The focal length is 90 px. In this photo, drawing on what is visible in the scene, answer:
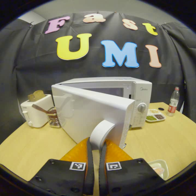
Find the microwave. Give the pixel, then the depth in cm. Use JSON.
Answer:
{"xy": [140, 90], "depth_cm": 33.3}

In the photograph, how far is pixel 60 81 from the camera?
2.456ft

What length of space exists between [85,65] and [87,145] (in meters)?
0.765

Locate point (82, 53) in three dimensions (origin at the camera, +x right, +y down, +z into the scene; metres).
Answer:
(-0.142, -0.473, 0.695)

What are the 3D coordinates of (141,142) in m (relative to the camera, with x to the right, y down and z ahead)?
(0.196, 0.225, 0.310)

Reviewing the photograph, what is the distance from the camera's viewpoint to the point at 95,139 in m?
0.110

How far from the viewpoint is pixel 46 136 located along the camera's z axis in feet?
1.178

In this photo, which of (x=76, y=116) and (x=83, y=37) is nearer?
(x=76, y=116)

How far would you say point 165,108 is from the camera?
0.605m

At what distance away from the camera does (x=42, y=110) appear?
15.54 inches

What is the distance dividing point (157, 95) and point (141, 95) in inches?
25.36

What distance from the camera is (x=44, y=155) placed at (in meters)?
0.232

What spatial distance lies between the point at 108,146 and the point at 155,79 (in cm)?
93.3

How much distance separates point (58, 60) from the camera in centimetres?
68.2

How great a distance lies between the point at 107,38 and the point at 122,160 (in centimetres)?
95.6

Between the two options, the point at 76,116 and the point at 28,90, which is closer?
the point at 76,116

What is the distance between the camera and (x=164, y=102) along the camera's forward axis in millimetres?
802

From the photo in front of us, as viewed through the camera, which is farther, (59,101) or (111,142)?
(59,101)
